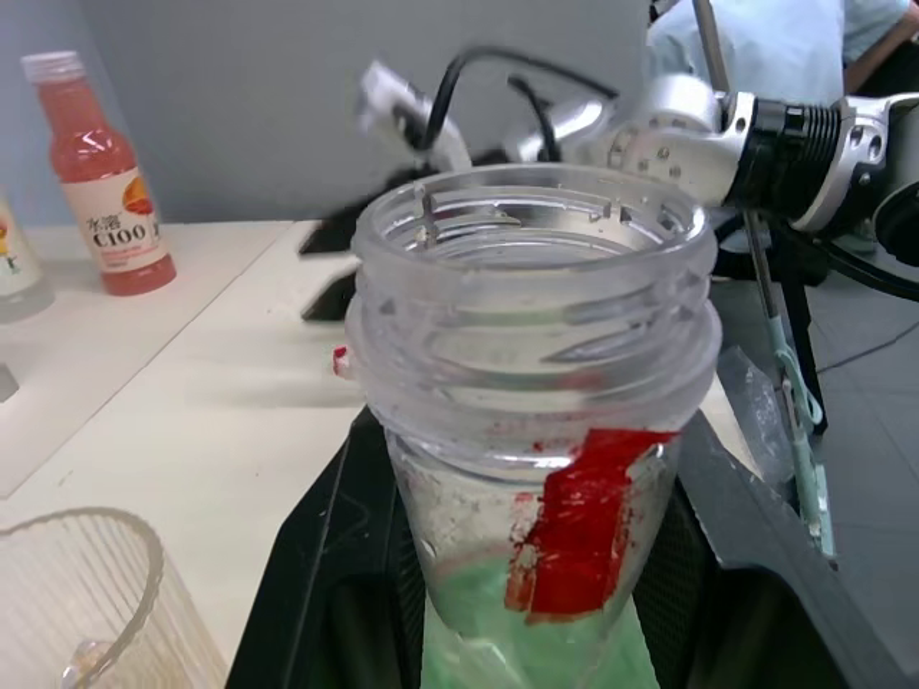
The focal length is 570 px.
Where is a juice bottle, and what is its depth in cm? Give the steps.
Position in the image: (94, 161)
Edges: (62, 185), (134, 153)
Apparent size = sqrt((134 - 62)^2 + (185 - 153)^2) = 79 px
Real size ≈ 6.3 cm
Distance = focal length * real size / apparent size = 570 * 6.3 / 79 = 45.5 cm
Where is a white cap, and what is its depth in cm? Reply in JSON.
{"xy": [62, 65], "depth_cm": 43.9}
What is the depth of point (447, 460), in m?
0.06
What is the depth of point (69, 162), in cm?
46.0
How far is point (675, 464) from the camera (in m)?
0.06
